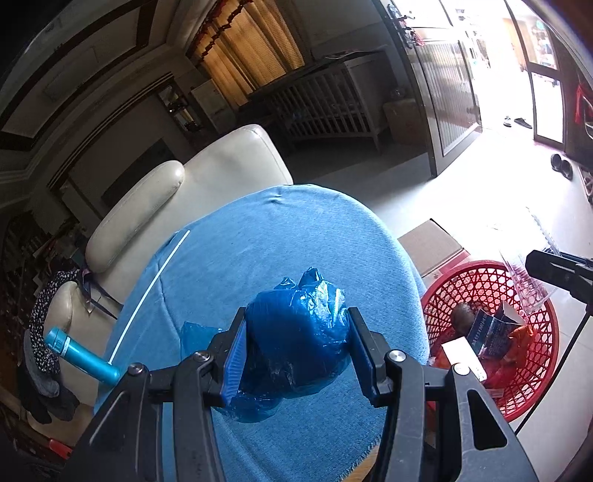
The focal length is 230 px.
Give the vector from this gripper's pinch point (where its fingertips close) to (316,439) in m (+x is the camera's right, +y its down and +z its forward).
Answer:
(0.022, 0.161, 0.050)

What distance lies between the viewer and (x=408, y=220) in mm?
1119

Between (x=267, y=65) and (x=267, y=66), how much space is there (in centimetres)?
3.2

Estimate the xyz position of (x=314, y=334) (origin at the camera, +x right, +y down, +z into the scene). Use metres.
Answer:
(0.008, 0.034, 0.092)

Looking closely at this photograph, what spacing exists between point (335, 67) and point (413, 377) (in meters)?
1.90

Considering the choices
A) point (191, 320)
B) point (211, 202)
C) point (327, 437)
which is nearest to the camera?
point (327, 437)

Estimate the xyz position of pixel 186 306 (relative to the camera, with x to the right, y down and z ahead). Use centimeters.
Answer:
(-23.8, 11.2, 44.6)

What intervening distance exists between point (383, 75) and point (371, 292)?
2.06 m

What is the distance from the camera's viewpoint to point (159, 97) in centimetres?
312.7

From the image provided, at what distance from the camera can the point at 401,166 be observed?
1.46m

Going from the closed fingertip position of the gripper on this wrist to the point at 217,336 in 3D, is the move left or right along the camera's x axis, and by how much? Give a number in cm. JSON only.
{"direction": "left", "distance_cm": 3.4}

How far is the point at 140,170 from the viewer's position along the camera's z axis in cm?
346.1

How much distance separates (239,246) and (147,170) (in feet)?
14.53

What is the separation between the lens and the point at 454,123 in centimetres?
109.2

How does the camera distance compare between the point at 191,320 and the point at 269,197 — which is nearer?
the point at 191,320

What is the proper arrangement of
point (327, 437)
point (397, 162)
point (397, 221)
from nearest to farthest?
point (327, 437) < point (397, 221) < point (397, 162)

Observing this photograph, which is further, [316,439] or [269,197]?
[269,197]

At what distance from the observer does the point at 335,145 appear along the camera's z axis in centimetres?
222.0

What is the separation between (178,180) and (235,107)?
4.00m

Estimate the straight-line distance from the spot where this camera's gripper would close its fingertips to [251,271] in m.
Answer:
0.30

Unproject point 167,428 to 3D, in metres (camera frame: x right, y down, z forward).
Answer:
(-0.213, 0.290, 0.249)

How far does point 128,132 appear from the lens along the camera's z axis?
3.06m

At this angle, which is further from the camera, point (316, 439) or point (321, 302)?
point (316, 439)

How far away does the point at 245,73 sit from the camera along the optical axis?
2.67m

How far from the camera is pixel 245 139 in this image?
0.79 meters

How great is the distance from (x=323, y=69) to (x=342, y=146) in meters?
0.88

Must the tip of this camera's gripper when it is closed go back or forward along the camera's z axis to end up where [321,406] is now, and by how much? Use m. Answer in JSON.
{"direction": "forward", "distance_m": 0.076}
